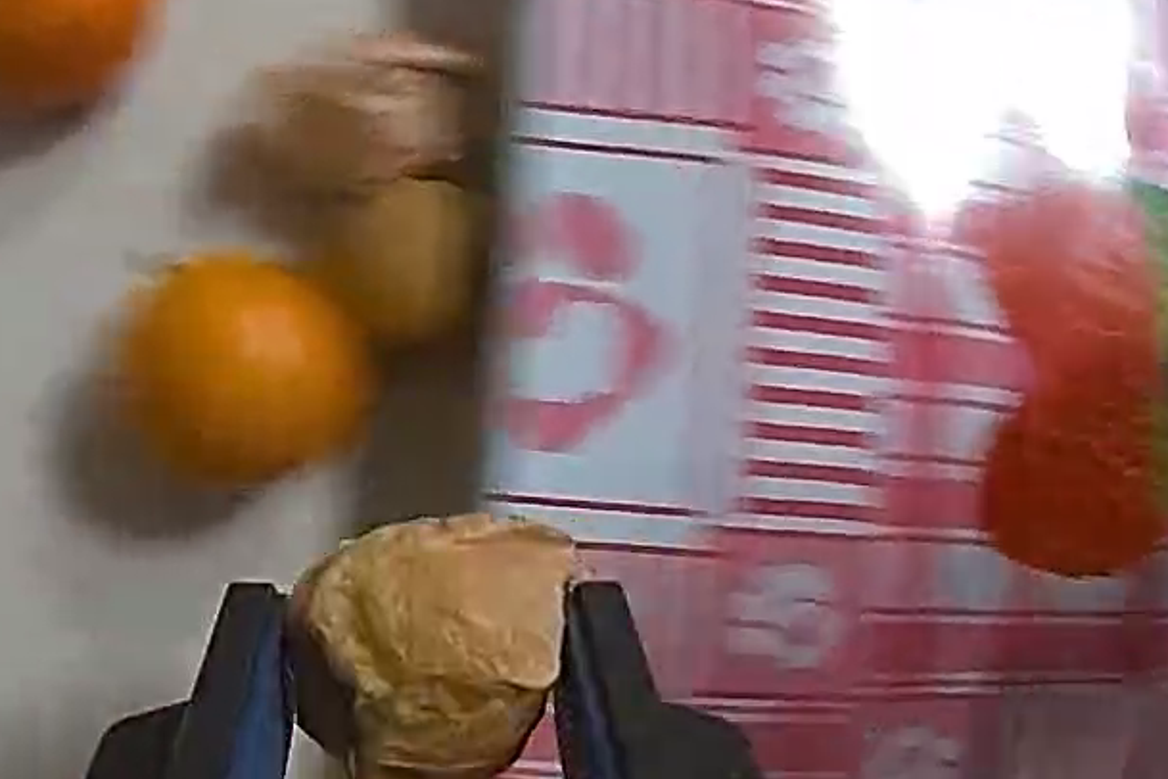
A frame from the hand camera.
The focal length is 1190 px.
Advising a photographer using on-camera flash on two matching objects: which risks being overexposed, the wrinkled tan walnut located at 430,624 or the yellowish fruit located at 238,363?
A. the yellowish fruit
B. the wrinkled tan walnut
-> B
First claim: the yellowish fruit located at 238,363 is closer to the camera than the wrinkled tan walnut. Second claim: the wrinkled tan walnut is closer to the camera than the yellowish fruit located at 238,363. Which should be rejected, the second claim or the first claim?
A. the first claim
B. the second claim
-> A
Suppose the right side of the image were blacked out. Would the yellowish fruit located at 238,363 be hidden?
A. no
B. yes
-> A
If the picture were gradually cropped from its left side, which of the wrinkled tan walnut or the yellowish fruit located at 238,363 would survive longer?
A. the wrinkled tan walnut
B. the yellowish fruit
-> A
